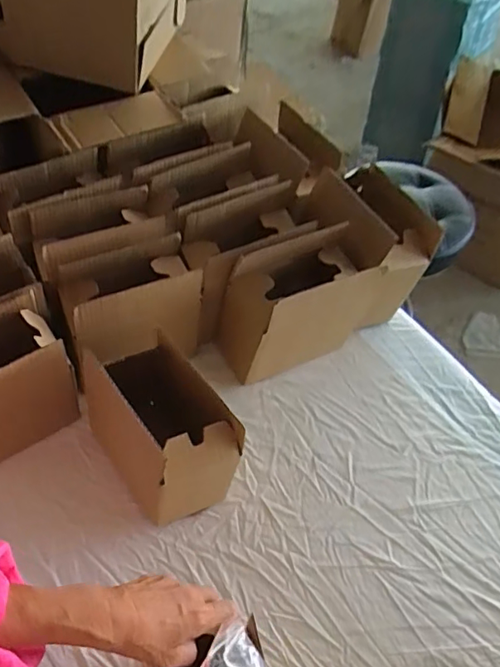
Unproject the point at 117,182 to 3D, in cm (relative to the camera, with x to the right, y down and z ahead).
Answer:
(-19.4, -20.1, 79.9)

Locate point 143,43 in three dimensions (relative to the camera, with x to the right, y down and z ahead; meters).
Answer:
(-0.163, -0.394, 0.860)

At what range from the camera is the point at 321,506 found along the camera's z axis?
26.49 inches

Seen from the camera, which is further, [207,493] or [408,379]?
[408,379]

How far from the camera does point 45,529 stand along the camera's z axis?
0.59 meters

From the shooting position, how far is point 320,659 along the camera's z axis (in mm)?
538

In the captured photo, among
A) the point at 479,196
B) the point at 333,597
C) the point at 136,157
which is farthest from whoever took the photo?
the point at 479,196

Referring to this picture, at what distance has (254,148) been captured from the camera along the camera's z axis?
90.9 cm

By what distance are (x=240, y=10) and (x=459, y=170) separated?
109.2 centimetres

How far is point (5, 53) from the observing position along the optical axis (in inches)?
34.57

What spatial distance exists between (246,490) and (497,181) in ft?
5.26

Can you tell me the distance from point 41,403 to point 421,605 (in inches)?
20.19

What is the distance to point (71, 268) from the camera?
0.69 m

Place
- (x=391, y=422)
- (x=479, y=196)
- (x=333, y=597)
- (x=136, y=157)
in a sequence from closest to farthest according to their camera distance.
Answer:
(x=333, y=597)
(x=391, y=422)
(x=136, y=157)
(x=479, y=196)

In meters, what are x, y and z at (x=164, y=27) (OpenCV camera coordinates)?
(-0.142, -0.439, 0.919)

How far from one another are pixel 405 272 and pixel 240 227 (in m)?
0.24

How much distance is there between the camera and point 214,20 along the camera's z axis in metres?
1.12

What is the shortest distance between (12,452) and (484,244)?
1.82 m

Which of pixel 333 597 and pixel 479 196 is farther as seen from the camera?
pixel 479 196

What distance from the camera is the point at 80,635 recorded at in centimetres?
32.3

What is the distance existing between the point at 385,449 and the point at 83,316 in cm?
43.9

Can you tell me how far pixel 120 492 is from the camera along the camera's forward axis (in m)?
0.65

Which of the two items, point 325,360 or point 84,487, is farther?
point 325,360
